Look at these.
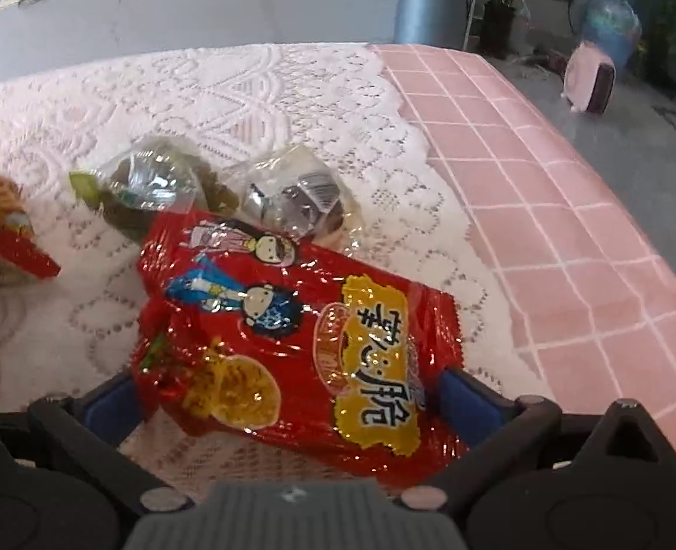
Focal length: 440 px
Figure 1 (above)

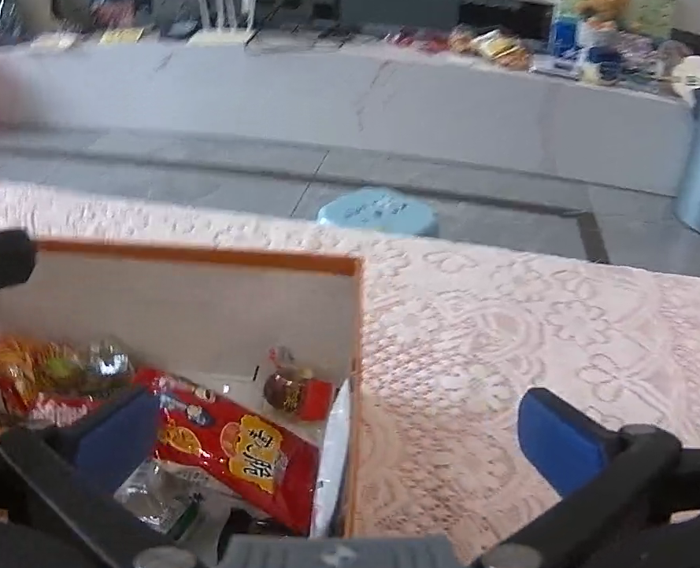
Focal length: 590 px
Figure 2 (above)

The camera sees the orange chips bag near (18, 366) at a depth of 0.351m.
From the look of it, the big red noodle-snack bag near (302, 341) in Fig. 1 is 0.121m from the camera.
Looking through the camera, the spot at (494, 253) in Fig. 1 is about 0.213m away.
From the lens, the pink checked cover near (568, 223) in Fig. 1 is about 0.236m away.
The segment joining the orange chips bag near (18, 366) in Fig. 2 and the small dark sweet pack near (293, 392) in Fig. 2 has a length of 0.188m.
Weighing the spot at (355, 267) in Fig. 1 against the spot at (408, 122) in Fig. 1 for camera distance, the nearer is the spot at (355, 267) in Fig. 1.
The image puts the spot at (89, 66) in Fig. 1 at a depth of 0.343m.
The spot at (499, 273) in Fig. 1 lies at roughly 0.205m from the camera.
